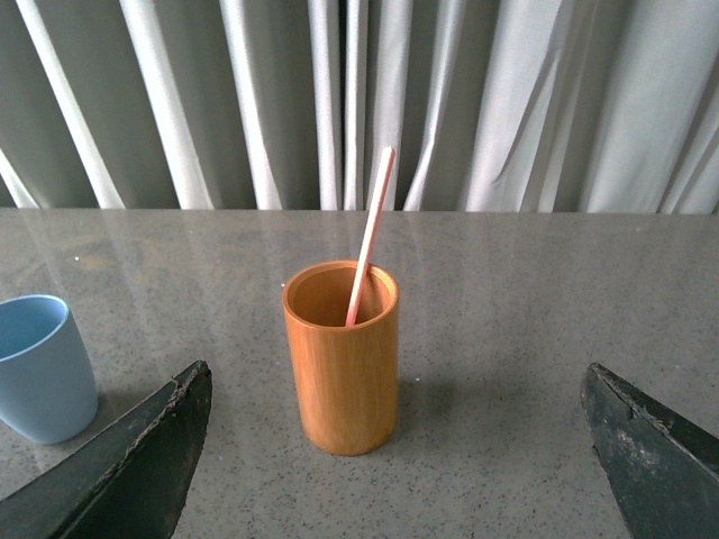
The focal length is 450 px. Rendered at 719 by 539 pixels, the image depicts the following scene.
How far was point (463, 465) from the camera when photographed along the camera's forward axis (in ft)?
1.102

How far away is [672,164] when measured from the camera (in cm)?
61.7

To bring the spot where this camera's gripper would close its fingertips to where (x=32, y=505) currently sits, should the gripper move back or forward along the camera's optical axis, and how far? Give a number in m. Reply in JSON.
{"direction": "back", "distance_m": 0.041}

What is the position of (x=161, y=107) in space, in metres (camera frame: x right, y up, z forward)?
(-0.280, 0.236, 0.628)

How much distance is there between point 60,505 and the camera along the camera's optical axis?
0.195ft

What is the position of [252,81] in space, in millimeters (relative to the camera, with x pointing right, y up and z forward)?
(-143, 257, 594)

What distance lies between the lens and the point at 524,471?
0.331 metres

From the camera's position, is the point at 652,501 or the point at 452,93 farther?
the point at 452,93

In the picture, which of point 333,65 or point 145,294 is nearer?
point 145,294

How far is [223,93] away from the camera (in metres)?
0.644

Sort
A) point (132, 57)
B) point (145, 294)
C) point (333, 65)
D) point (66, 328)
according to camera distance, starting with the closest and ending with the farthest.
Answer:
point (66, 328) < point (145, 294) < point (333, 65) < point (132, 57)

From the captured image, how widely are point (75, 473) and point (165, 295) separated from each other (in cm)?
49.9

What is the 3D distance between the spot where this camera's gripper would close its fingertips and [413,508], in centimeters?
25.3

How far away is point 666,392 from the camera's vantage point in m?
0.390

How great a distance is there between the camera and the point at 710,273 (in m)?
0.542

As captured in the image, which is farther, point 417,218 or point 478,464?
point 417,218

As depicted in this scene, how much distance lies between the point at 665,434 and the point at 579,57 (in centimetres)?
61.2

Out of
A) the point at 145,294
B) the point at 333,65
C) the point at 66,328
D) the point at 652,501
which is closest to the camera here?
the point at 652,501

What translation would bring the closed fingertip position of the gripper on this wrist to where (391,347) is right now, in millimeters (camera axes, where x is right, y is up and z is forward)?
(14, -28, 205)

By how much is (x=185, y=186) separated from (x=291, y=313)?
500 millimetres

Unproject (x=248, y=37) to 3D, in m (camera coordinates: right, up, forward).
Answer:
(-0.141, 0.302, 0.567)

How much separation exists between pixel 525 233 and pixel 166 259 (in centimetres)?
49.4

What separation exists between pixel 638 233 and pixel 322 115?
1.558 feet

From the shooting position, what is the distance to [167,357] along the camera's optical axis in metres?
0.440

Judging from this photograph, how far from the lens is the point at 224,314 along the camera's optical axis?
0.494 meters

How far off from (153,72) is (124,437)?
2.128ft

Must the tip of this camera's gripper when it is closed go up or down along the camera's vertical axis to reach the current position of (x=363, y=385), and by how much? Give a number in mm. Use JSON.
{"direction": "down", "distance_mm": 54}
